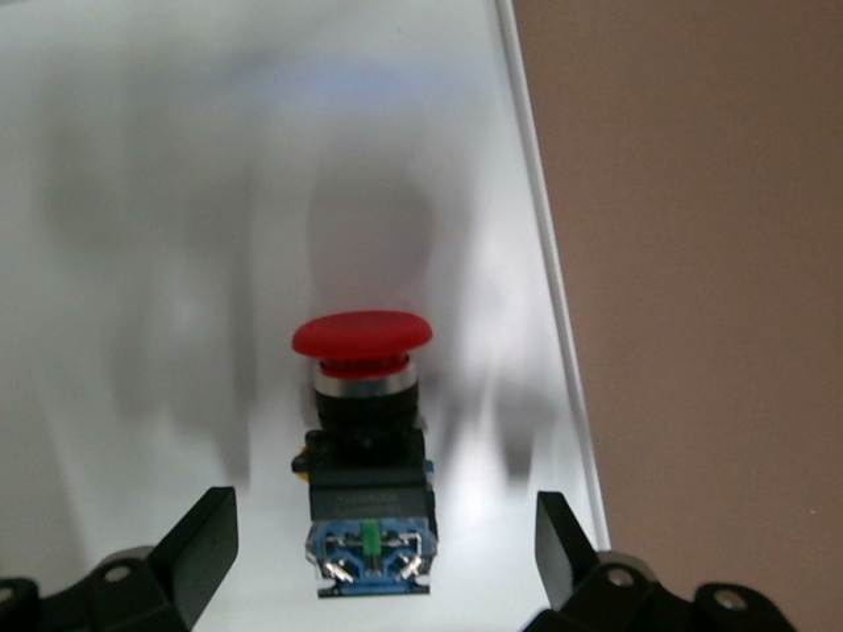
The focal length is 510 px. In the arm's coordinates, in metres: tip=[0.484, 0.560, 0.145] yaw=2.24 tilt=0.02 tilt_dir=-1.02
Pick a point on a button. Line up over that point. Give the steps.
Button: at (362, 456)
Spot straight below the gripper: (391, 503)
Gap right in the picture ~ -0.007 m
Gap up in the picture ~ 0.023 m
Picture right, in the arm's axes = (cos(yaw), sin(yaw)) = (cos(2.24), sin(2.24)) = (-0.620, 0.784)
Picture up, in the arm's axes = (-sin(yaw), cos(yaw)) = (-0.784, -0.620)
Move = gap right * picture right + gap up * picture up = -0.007 * (-0.620, 0.784) + 0.023 * (-0.784, -0.620) = (-0.014, -0.020) m
Goal = tip + move = (0.484, 0.560) + (-0.014, -0.020) = (0.470, 0.540) m
Distance to move = sqrt((-0.014)**2 + (-0.020)**2) = 0.024 m
Already lined up (within 0.02 m)? 0.024 >= 0.02, so no
